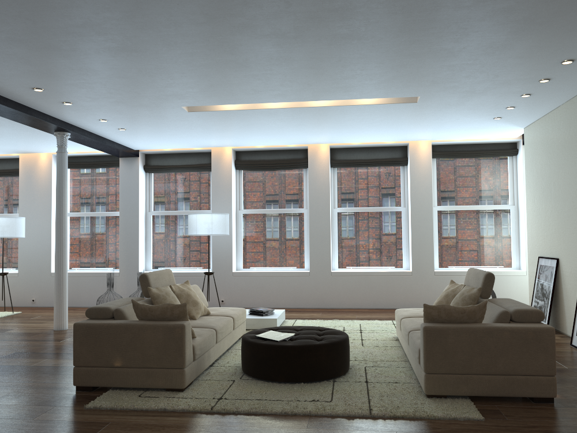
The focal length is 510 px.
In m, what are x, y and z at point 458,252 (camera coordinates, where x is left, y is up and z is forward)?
(-3.13, -0.67, 9.43)

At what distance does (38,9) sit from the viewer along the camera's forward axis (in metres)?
3.76

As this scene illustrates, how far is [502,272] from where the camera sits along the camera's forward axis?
29.6 ft

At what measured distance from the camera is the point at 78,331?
441cm

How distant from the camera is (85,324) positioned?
174 inches

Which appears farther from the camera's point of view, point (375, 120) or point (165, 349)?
point (375, 120)

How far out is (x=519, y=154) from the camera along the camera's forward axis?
9206 millimetres

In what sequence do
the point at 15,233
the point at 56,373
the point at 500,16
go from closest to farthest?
the point at 500,16 < the point at 56,373 < the point at 15,233

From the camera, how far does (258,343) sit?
15.2 feet

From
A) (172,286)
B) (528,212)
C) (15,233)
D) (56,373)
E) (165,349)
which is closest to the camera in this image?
(165,349)

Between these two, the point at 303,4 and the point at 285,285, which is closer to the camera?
the point at 303,4

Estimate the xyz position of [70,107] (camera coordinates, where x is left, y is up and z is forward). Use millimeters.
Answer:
(2777, 1394, 6525)

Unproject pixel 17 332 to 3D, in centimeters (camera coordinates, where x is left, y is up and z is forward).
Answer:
(385, -165, 726)

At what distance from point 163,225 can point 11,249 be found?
3.26 m

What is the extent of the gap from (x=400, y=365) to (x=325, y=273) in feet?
14.3

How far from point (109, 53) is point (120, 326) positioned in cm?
245

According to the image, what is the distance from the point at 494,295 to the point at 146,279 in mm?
3567

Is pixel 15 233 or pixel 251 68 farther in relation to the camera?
pixel 15 233

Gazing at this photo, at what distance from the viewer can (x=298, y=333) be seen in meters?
5.06

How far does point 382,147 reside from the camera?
9.63 m

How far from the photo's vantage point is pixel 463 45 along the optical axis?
4557mm

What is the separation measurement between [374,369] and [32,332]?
16.6ft

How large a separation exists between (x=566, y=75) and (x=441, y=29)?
6.95 feet
